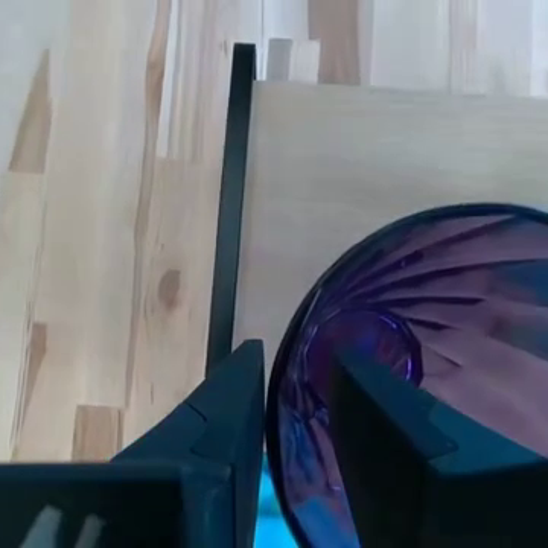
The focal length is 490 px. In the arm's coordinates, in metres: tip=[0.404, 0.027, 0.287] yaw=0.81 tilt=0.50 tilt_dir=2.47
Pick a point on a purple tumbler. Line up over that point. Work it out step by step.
Purple tumbler: at (484, 296)
Spot straight below the gripper: (285, 348)
Error right in the image ~ 0.048 m
Error up in the image ~ 0.015 m
Image right, in the arm's axes = (cos(yaw), sin(yaw)) = (cos(0.81), sin(0.81)) = (0.689, 0.724)
Image up, in the arm's axes = (-sin(yaw), cos(yaw)) = (-0.724, 0.689)
Move = error right * image right + error up * image up = 0.048 * (0.689, 0.724) + 0.015 * (-0.724, 0.689) = (0.022, 0.045) m
Goal = tip + move = (0.404, 0.027) + (0.022, 0.045) = (0.426, 0.072) m
Length of the move = sqrt(0.022**2 + 0.045**2) = 0.050 m
Lined up before moving (within 0.02 m)? 0.050 >= 0.02, so no
